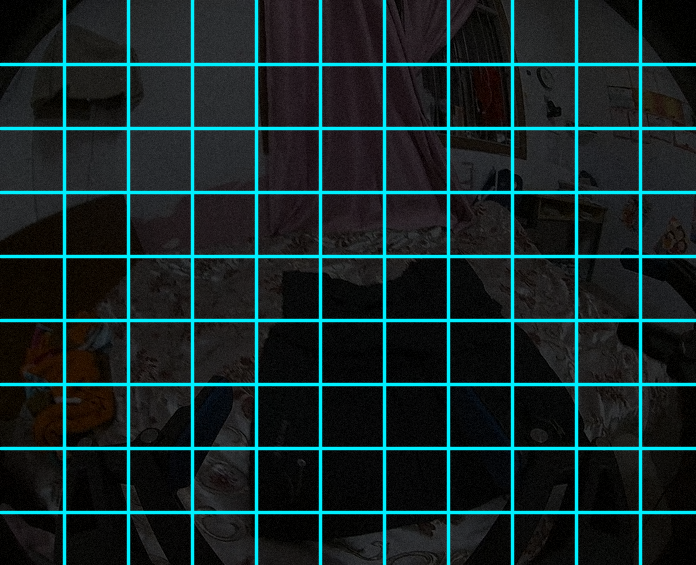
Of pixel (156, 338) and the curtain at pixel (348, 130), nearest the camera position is pixel (156, 338).
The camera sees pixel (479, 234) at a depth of 1220 mm.
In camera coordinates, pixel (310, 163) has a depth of 1201 mm.
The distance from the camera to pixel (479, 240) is 1184 mm.
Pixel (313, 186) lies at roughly 1249 mm from the camera.
